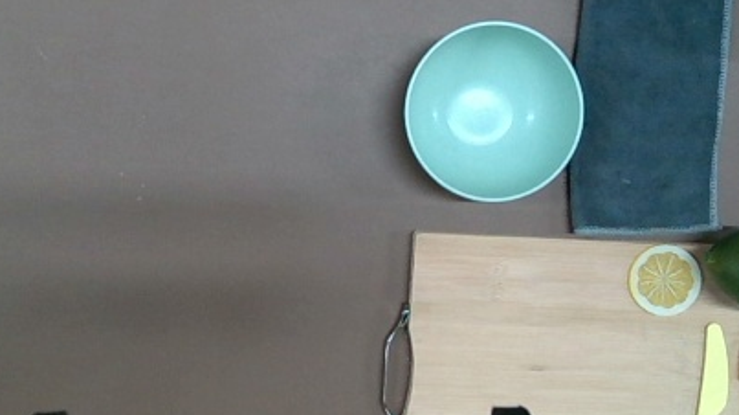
[request] Fingers open to 2.7 cm. Is the lemon slice at 666,272 too wide for them? (Y/N)
[reply] Y
[request] To reach the wooden cutting board at 523,322, which way would the lemon slice at 666,272 need to slide across the image, right or left?
[reply] left
[request] is the yellow knife at 716,373 left or right of the wooden cutting board at 523,322 in this picture?
[reply] right
[request] Relative to the photo, should the yellow knife at 716,373 be pushed down or up so it arrives at the lemon slice at 666,272?
[reply] up
